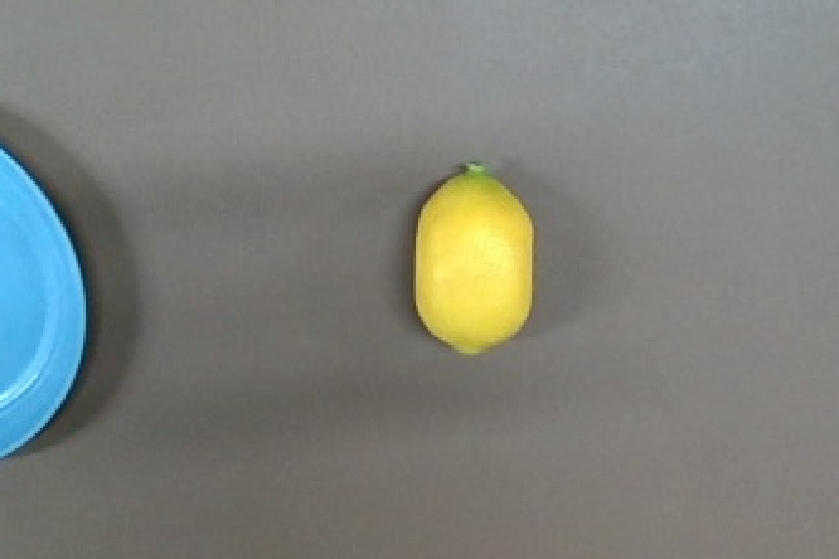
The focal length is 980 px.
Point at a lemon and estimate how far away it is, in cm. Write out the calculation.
Position in the image: (477, 237)
Endpoints: (474, 164), (474, 353)
Apparent span = 353 − 164 = 189 px
Actual span ≈ 9.2 cm
Distance = focal length × actual span ÷ apparent span = 980 × 9.2 ÷ 189 = 47.7 cm
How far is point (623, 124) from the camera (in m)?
0.495
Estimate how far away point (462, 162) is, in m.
0.499
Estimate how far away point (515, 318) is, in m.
0.473
